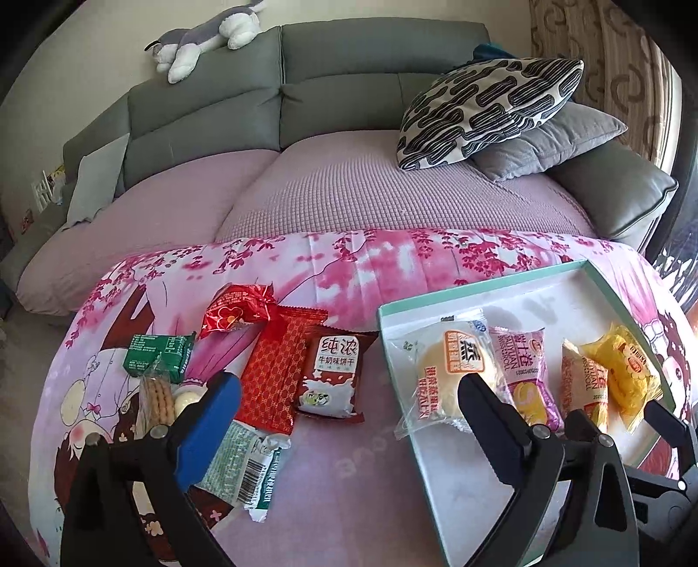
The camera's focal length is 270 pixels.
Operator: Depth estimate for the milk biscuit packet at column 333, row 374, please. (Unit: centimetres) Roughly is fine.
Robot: Roughly 19 centimetres from the viewpoint.
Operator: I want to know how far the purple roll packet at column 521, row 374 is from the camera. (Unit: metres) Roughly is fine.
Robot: The camera is 0.15 metres from the purple roll packet at column 521, row 374.
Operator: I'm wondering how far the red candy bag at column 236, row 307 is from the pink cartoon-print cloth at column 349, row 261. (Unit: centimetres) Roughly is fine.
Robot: Looks like 13 centimetres.
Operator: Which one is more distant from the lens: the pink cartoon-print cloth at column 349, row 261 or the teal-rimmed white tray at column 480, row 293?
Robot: The pink cartoon-print cloth is further away.
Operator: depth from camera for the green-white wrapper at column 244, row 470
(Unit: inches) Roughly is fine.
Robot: Around 5 inches.
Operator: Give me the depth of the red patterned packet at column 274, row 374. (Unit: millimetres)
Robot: About 204 millimetres from the camera.
